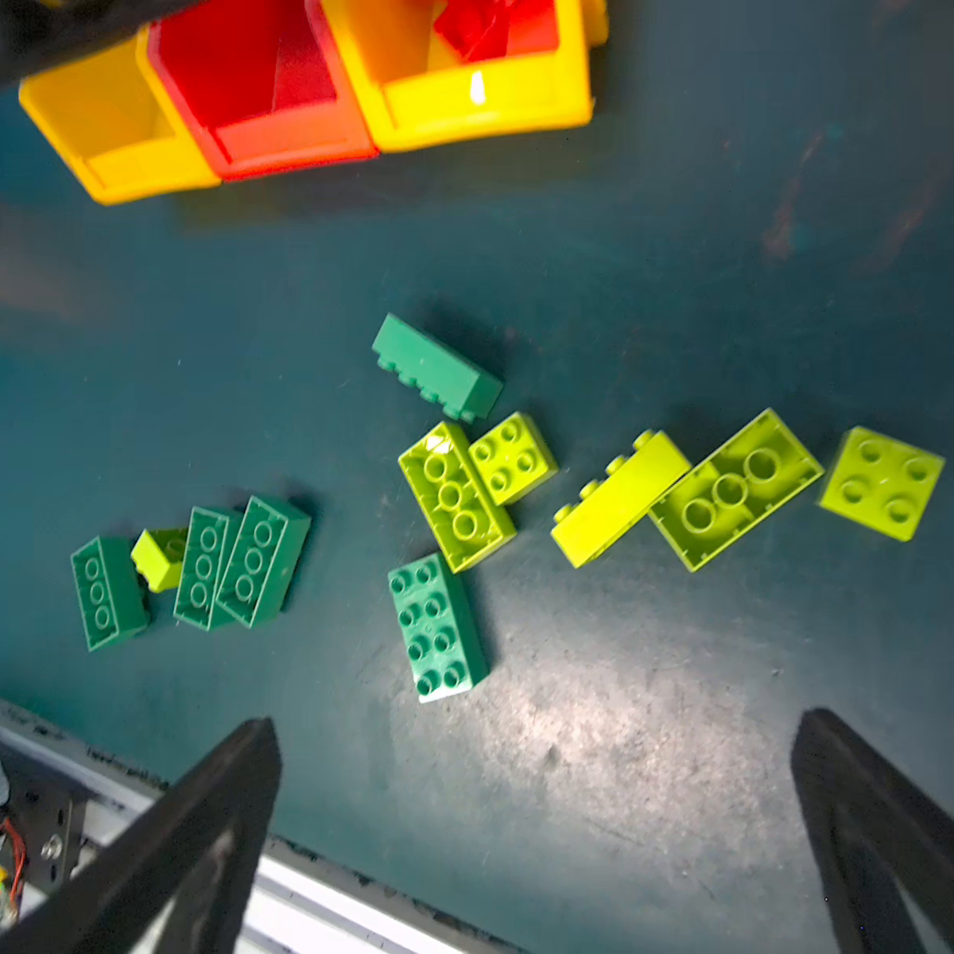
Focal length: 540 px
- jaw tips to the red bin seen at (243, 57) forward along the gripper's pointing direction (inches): 13.1
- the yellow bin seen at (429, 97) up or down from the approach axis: up
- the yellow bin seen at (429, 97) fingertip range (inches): 11.1
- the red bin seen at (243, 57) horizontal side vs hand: left
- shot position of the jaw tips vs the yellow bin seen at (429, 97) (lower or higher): lower
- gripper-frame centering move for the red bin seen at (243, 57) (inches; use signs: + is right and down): -6.8, -5.8
